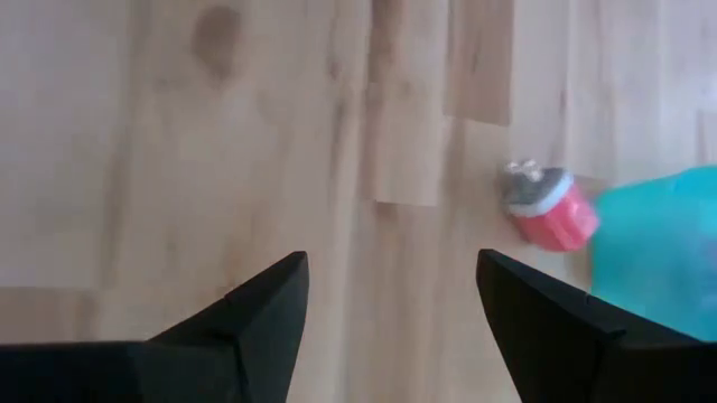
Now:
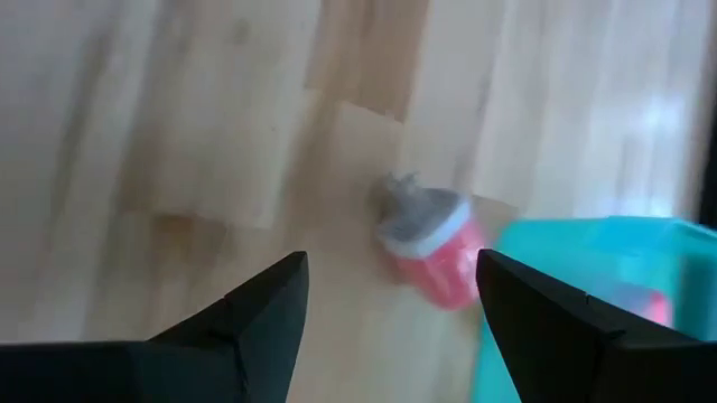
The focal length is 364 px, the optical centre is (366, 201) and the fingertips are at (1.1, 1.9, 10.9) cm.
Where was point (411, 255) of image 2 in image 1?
[530, 215]
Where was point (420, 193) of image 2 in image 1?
[531, 172]
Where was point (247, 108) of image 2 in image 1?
[414, 134]
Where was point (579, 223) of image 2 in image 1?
[659, 183]
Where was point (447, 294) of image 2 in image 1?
[562, 240]
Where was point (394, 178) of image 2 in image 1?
[510, 165]
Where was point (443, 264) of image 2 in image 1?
[556, 220]
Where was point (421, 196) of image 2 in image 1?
[532, 175]
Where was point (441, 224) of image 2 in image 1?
[550, 192]
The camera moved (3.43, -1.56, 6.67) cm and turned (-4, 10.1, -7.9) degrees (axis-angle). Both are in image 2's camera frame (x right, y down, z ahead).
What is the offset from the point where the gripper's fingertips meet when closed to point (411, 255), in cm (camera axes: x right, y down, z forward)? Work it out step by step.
Match in image 1: (530, 215)
Lens distortion: small
Without the rotation = (530, 215) rotated by (4, -10.1, 7.9) degrees = (456, 206)
Shift in y = 206 - 255 = -49 px
Pixels from centre = 206 - 201 = 5 px
Depth = (focal length × move down - pixels from centre × move ahead) / shift = (364 × (-1.56) - 5 × 6.67) / (-49) = (-567.84 - 33.35) / (-49) = -601.19 / (-49) = 12.3 cm
Right of the camera = (x - centre x) × depth / focal length = (411 - 366) × 12.3 / 364 = 1.5 cm
Down from the camera = (y - centre y) × depth / focal length = (255 - 201) × 12.3 / 364 = 1.8 cm
From the fingertips = (right, down, depth) - fingertips = (1.5, 1.8, 12.3) - (1.1, 1.9, 10.9) = (0.4, -0.1, 1.4) cm
Would closing now pinch that exact spot? maybe
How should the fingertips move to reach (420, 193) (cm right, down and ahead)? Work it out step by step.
Match in image 1: (531, 172)
Lens distortion: small
Without the rotation = (531, 172) rotated by (4, -10.1, 7.9) degrees = (463, 166)
Shift in x = 463 - 420 = 43 px
Pixels from centre = 463 - 366 = 97 px
Depth = (focal length × move right - pixels from centre × move ahead) / shift = (364 × 3.43 - 97 × 6.67) / 43 = (1248.52 - 646.99) / 43 = 601.53 / 43 = 14.0 cm
Right of the camera = (x - centre x) × depth / focal length = (420 - 366) × 14.0 / 364 = 2.1 cm
Down from the camera = (y - centre y) × depth / focal length = (193 - 201) × 14.0 / 364 = -0.3 cm
From the fingertips = (right, down, depth) - fingertips = (2.1, -0.3, 14.0) - (1.1, 1.9, 10.9) = (1.0, -2.2, 3.1) cm
Would closing now pinch that exact spot? no
